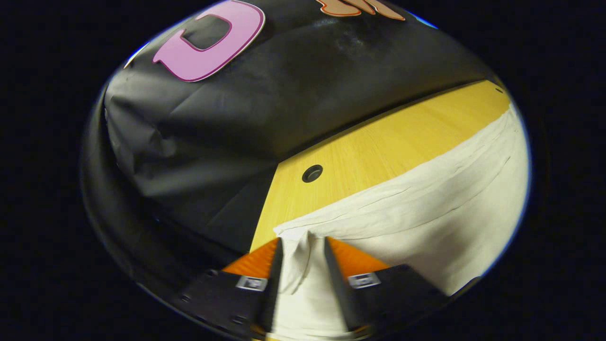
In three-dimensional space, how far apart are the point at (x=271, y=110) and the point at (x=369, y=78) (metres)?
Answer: 0.241 metres
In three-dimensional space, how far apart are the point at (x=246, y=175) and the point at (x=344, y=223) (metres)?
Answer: 0.348 metres
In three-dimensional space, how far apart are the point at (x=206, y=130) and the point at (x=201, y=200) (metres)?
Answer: 0.269 metres
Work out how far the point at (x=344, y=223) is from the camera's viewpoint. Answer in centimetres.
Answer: 18.7 centimetres
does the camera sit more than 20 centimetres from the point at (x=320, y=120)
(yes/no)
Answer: yes
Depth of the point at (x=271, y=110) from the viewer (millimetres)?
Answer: 310 millimetres
